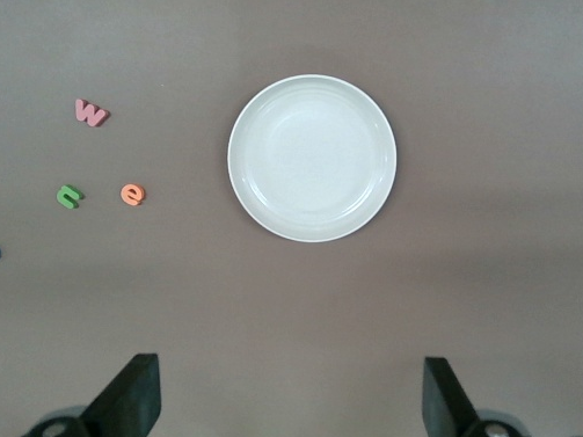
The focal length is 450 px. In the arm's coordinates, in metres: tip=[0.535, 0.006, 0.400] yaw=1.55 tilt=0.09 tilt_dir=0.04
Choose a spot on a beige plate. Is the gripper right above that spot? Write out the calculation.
Beige plate: pixel (312, 158)
Where the gripper would land: (311, 184)
Error right in the image ≈ 0.001 m
Error up in the image ≈ 0.033 m
Image right, in the arm's axes = (cos(yaw), sin(yaw)) = (cos(1.55), sin(1.55)) = (0.021, 1.000)
Image up, in the arm's axes = (-sin(yaw), cos(yaw)) = (-1.000, 0.021)
Move = error right * image right + error up * image up = 0.001 * (0.021, 1.000) + 0.033 * (-1.000, 0.021) = (-0.033, 0.002) m
Goal = tip + move = (0.535, 0.006) + (-0.033, 0.002) = (0.502, 0.008) m
Distance to move = sqrt((-0.033)^2 + 0.002^2) = 0.033 m
Lined up (within 0.02 m)? 0.033 >= 0.02, so no
